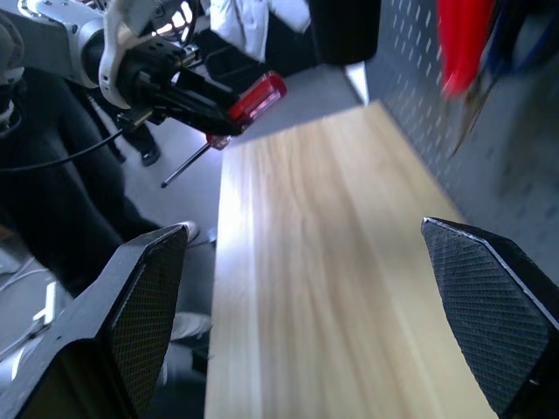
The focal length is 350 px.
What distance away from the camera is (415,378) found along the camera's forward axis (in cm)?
27.4

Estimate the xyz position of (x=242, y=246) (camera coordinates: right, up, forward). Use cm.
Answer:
(-4.3, -5.0, 44.5)

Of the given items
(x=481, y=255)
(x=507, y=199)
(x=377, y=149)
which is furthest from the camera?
(x=377, y=149)

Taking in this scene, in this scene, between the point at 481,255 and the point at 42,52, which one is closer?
the point at 481,255

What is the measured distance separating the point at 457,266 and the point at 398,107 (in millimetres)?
469

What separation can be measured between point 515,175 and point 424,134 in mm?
185

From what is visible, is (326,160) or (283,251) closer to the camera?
(283,251)

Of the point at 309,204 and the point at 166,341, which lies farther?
the point at 309,204

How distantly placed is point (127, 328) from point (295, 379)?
277mm

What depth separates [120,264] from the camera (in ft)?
0.237

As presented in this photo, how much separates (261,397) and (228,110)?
0.254 m

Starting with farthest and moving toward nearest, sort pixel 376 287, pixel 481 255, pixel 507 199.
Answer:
pixel 376 287, pixel 507 199, pixel 481 255

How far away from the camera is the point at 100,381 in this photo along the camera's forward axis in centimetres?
6.1

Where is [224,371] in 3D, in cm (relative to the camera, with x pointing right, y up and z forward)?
(-4.9, -15.8, 33.0)

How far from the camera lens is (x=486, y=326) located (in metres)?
0.073

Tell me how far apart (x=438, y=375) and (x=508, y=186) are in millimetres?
160

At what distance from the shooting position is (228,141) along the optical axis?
0.318m

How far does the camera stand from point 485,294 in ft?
0.240

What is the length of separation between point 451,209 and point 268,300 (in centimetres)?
22.7

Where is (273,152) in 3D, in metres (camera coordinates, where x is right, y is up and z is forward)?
(-0.004, 0.093, 0.579)

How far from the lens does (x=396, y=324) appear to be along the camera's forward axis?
310 mm

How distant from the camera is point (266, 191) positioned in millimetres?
509

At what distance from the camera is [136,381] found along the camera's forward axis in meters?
0.067
